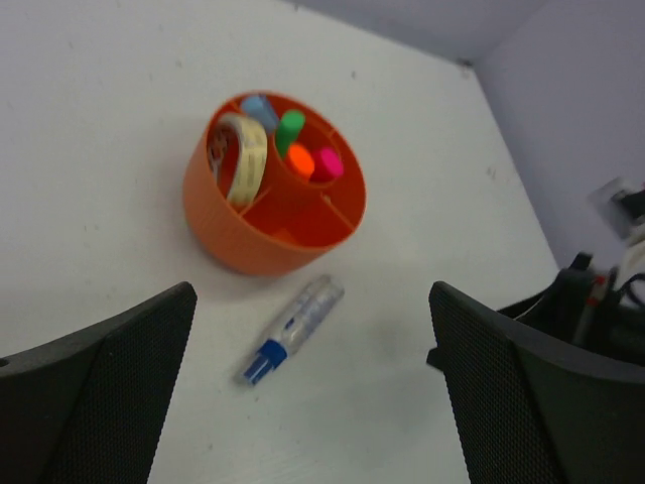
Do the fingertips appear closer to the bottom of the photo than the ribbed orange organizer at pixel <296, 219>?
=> Yes
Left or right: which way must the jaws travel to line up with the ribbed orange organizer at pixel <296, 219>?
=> Left
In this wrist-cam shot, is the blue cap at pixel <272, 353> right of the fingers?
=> No
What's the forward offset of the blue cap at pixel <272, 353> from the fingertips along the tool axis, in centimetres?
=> Roughly 7 centimetres
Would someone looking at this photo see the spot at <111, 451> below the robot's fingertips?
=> Yes
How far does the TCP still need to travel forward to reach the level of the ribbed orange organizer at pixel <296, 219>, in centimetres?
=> Roughly 18 centimetres
